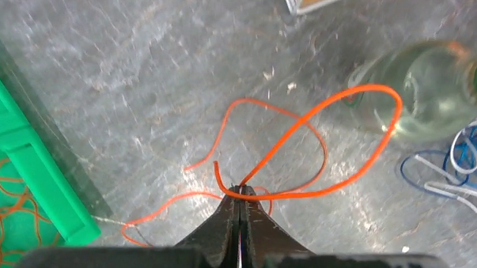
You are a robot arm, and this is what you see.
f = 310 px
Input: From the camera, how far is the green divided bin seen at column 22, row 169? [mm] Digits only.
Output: 269
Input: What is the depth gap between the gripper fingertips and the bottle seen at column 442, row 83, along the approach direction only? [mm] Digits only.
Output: 49
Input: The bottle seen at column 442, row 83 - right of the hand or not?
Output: Yep
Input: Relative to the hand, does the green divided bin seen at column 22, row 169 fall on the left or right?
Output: left
